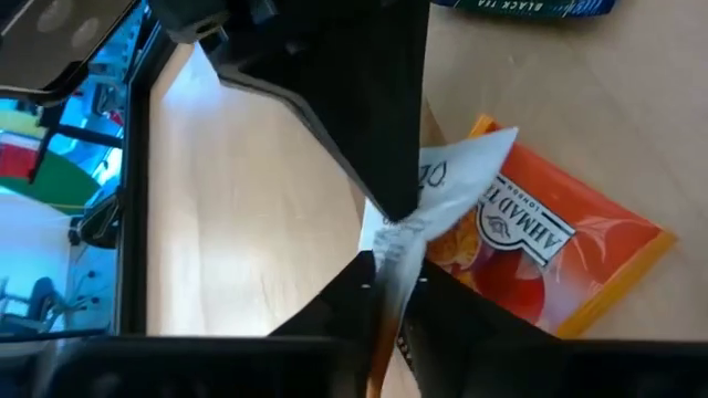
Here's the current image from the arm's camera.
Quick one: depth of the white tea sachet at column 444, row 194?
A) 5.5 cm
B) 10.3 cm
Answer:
B)
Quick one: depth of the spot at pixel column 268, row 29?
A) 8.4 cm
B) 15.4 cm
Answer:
A)
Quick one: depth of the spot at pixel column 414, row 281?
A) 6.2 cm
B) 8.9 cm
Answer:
B)
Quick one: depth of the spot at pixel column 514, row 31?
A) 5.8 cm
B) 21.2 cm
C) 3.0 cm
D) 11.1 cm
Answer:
D)
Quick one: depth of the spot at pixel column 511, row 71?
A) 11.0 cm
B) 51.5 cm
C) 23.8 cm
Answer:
A)
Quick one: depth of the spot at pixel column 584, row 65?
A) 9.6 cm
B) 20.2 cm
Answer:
A)
